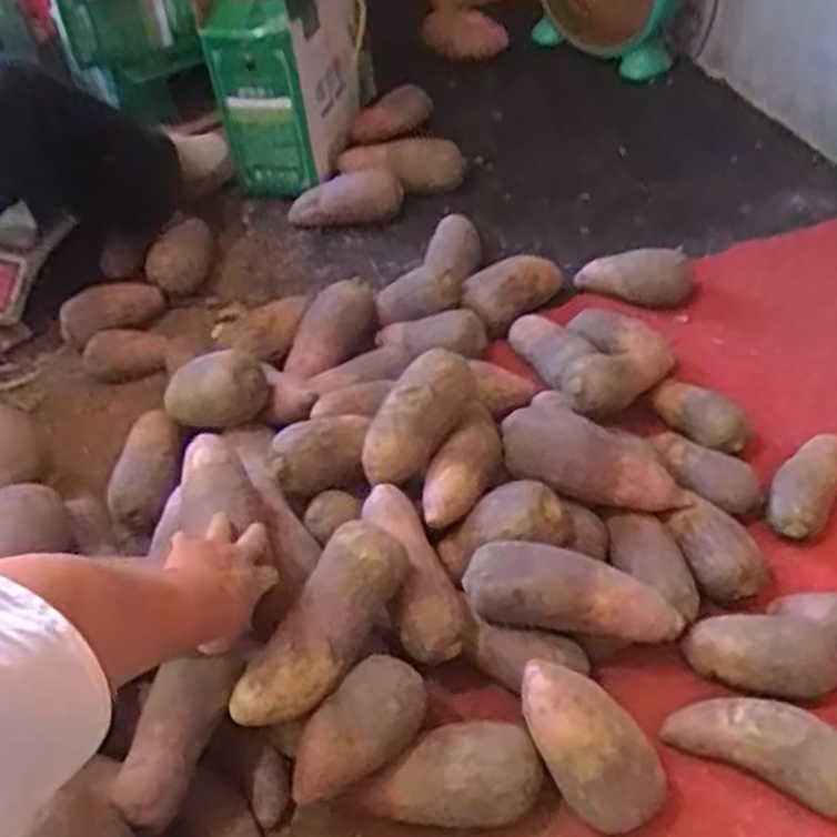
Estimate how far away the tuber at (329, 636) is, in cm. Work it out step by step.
Opposite edges: (382, 528), (252, 727)
Physical size: about 20.4 cm
Size in the image = sqrt((382 - 252)^2 + (727 - 528)^2) = 238 px
Focal length: about 880 px
Distance from the camera = focal length * physical size / size in the image = 880 * 20.4 / 238 = 75.4 cm
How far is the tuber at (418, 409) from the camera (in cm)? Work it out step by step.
Opposite edges: (464, 358), (369, 483)
Physical size: about 15.8 cm
Size in the image = sqrt((464 - 369)^2 + (483 - 358)^2) = 157 px
Distance from the camera = focal length * physical size / size in the image = 880 * 15.8 / 157 = 88.6 cm
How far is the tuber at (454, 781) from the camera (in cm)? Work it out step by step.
Opposite edges: (365, 792), (544, 780)
Physical size: about 15.5 cm
Size in the image = sqrt((544 - 365)^2 + (792 - 780)^2) = 179 px
Distance from the camera = focal length * physical size / size in the image = 880 * 15.5 / 179 = 76.2 cm
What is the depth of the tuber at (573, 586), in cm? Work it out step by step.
Opposite edges: (462, 584), (682, 616)
Physical size: about 20.5 cm
Size in the image = sqrt((682 - 462)^2 + (616 - 584)^2) = 222 px
Distance from the camera = focal length * physical size / size in the image = 880 * 20.5 / 222 = 81.3 cm
